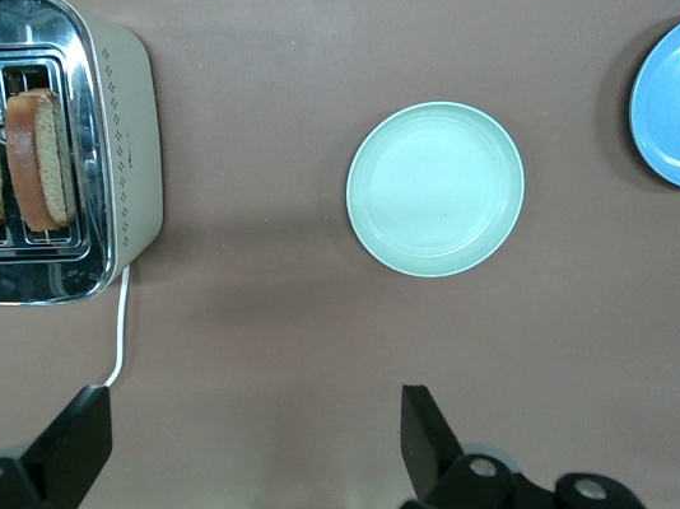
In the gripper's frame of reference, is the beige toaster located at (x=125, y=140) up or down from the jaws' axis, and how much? Up by 3.9 inches.
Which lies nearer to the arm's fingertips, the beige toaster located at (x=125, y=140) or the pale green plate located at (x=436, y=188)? The beige toaster.
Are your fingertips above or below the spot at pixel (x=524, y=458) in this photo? Above.
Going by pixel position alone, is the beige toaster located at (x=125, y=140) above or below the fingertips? Above.
